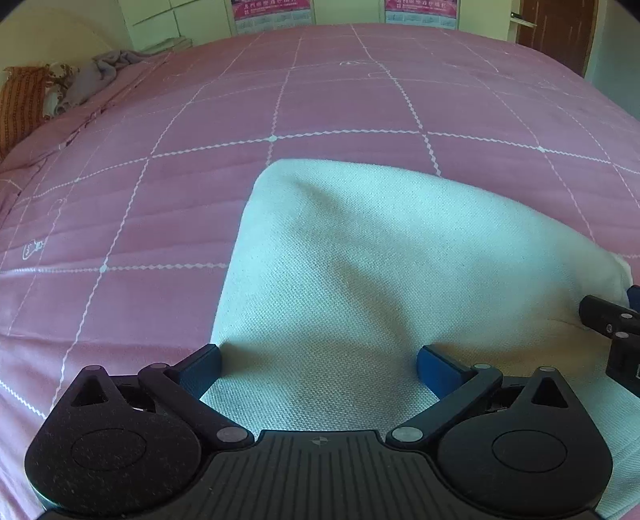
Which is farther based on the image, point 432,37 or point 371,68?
point 432,37

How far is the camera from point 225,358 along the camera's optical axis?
14.4cm

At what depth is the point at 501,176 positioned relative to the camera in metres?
0.249

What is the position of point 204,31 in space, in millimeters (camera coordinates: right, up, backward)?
(-582, 1255, -1064)

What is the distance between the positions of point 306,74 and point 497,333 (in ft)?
1.512

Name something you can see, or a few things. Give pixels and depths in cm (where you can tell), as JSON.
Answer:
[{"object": "pink bed", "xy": [181, 159], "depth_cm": 30.3}, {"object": "crumpled grey cloth", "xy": [95, 71]}, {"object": "orange pillow", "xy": [20, 103]}]

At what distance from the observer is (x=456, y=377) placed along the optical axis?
0.330ft

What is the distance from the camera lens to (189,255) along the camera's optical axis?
0.760 ft

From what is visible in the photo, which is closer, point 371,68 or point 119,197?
point 119,197

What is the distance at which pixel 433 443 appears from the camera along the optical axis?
6.1cm

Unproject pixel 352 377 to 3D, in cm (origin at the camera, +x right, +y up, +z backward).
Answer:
(1.6, -4.6, -13.4)

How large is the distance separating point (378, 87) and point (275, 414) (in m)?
0.411

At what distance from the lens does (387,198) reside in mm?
194

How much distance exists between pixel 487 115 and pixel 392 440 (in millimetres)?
406

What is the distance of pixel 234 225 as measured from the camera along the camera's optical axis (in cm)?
24.3

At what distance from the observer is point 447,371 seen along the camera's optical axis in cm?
10.8

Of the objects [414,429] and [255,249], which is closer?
[414,429]
